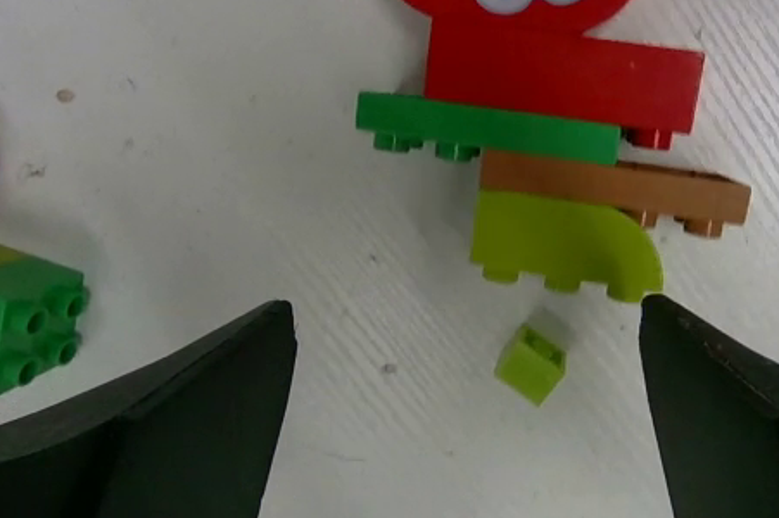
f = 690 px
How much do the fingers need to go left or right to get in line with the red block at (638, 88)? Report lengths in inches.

right: 1.5 inches

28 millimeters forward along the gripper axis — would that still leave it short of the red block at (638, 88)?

yes

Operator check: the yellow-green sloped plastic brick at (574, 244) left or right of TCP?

right

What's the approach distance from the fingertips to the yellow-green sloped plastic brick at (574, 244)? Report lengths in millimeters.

roughly 21 millimeters

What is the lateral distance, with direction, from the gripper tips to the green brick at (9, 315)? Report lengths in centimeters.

left: 13.0 centimeters

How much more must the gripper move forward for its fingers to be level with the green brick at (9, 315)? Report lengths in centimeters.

roughly 2.2 centimeters

